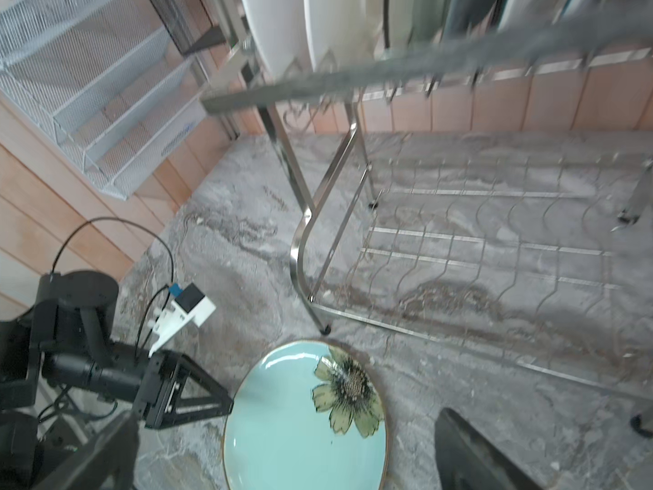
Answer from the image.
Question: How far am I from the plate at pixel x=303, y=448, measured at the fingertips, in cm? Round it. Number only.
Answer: 31

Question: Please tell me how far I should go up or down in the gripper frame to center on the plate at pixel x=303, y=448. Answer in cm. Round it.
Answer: down by 26

